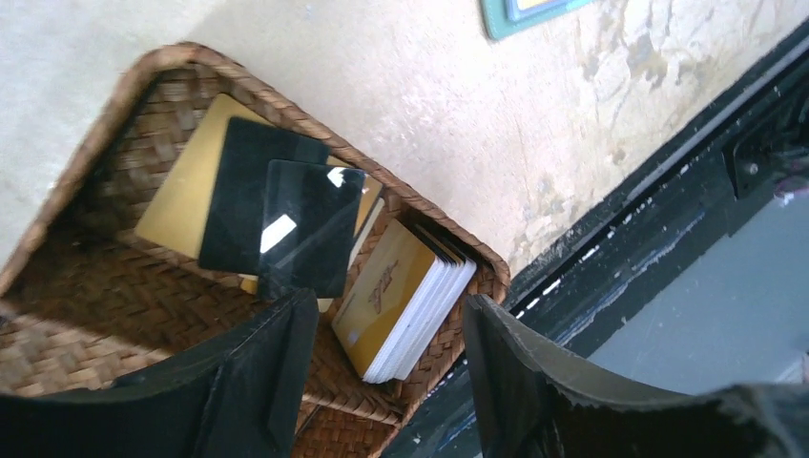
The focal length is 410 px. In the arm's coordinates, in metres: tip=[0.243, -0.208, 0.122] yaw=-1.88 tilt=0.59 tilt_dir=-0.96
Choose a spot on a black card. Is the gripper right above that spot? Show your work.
Black card: pixel (313, 195)
Spot straight below the gripper: (327, 206)
Error right in the picture ≈ -0.008 m
Error up in the picture ≈ 0.008 m
Picture right, in the arm's axes = (cos(yaw), sin(yaw)) = (cos(-1.88), sin(-1.88)) = (-0.304, -0.953)
Picture up, in the arm's axes = (-sin(yaw), cos(yaw)) = (0.953, -0.304)
Move = error right × picture right + error up × picture up = -0.008 × (-0.304, -0.953) + 0.008 × (0.953, -0.304) = (0.010, 0.005) m
New position = tip + move = (0.243, -0.208) + (0.010, 0.005) = (0.253, -0.203) m
Length of the move = √(0.010² + 0.005²) = 0.011 m
Lined up (within 0.02 m)? 0.011 < 0.02, so yes
